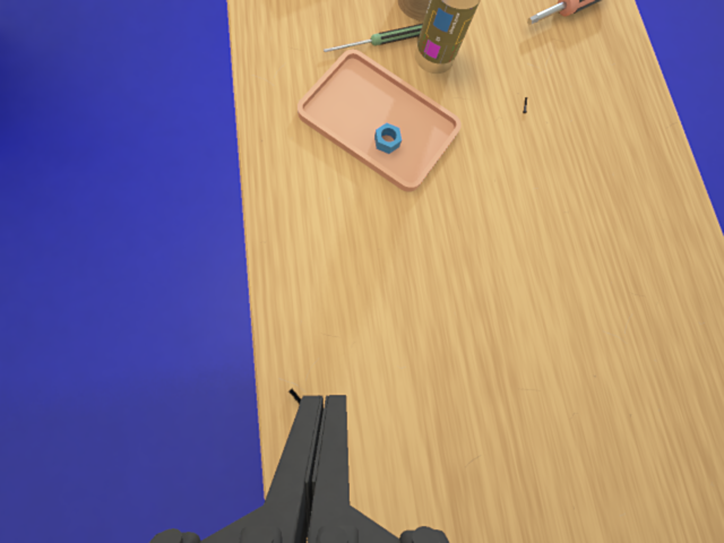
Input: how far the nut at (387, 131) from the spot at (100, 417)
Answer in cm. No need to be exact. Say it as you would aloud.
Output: one hundred eighteen centimetres
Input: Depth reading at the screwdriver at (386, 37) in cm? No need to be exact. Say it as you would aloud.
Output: forty-five centimetres
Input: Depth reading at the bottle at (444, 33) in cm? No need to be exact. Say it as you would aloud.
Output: forty-one centimetres
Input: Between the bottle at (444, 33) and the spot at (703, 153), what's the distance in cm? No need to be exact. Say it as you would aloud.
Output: one hundred seventy-four centimetres
